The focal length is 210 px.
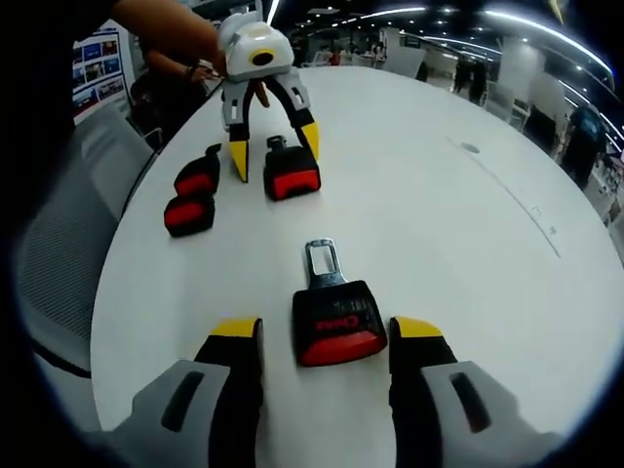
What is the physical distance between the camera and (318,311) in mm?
106

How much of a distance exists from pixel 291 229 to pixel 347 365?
120mm

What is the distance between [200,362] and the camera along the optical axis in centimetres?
6.1

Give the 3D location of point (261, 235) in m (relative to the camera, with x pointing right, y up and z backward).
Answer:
(-0.051, -0.004, -0.179)

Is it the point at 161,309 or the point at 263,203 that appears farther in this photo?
the point at 263,203

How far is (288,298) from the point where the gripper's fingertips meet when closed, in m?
0.03

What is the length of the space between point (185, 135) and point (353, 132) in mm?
423

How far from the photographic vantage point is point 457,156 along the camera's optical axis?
0.28 metres

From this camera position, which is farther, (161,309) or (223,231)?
(223,231)

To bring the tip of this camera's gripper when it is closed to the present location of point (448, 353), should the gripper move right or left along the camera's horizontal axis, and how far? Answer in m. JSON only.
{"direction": "right", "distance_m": 0.050}

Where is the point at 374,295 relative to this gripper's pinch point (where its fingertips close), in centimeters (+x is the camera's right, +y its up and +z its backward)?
(3.5, 1.6, -1.3)

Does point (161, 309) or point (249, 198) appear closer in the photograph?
point (161, 309)

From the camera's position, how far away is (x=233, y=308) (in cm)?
13.4

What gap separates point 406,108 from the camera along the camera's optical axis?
17.81 inches

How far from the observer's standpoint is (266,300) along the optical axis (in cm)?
13.8

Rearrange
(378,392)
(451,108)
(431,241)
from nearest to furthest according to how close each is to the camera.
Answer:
(378,392) → (431,241) → (451,108)

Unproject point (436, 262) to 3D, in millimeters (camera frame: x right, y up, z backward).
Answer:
(98, -27, -153)

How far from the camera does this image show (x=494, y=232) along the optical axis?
0.558ft

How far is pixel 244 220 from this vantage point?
192 mm

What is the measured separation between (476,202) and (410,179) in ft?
0.30

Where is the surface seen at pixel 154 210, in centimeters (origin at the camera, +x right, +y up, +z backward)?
(-22.4, 2.9, -21.5)

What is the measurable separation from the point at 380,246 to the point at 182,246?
0.612 ft

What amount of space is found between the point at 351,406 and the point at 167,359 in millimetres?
135

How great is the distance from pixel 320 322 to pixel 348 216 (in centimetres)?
11.1

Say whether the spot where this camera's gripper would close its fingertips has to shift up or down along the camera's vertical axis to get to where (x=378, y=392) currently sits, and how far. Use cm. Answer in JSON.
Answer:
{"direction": "down", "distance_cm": 3.7}

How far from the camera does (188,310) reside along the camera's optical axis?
0.13 m

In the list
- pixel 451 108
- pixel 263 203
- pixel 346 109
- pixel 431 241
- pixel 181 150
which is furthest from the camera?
pixel 451 108
